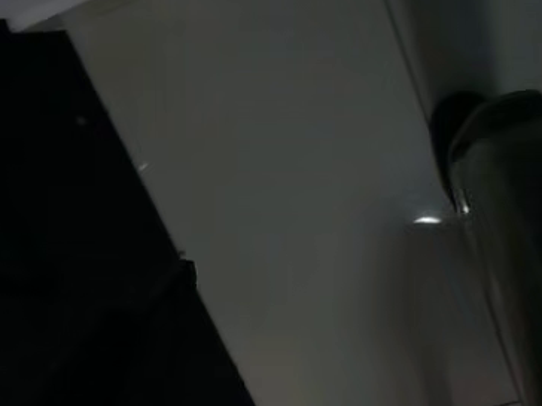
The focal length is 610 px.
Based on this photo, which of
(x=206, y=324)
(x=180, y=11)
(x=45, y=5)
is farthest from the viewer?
(x=206, y=324)

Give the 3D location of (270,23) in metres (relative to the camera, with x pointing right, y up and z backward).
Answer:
(0.000, 0.171, -0.581)

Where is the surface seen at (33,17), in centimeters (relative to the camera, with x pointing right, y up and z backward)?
(-18.6, 14.7, -50.3)

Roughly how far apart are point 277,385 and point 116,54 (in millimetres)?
414

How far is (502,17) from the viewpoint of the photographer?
0.548 m

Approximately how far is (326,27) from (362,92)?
0.071 meters

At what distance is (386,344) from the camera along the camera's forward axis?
0.686 meters

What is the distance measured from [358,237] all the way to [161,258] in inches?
8.61

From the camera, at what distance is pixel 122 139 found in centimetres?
64.4

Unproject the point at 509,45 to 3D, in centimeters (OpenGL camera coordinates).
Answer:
(22.6, 15.0, -55.5)

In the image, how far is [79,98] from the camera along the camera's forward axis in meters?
0.635

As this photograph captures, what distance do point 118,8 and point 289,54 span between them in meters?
0.168

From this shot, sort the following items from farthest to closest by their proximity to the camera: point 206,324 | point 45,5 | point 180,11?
point 206,324
point 180,11
point 45,5

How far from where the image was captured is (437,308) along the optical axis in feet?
2.168

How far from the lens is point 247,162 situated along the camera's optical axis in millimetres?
634

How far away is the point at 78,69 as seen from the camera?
62.4 cm

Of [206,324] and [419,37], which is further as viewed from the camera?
[206,324]

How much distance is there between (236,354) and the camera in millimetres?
721

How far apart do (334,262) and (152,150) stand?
0.737 ft

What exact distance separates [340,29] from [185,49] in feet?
0.497

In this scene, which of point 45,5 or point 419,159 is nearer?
point 45,5

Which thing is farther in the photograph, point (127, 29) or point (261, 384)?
point (261, 384)

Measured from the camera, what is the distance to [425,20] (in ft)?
1.834
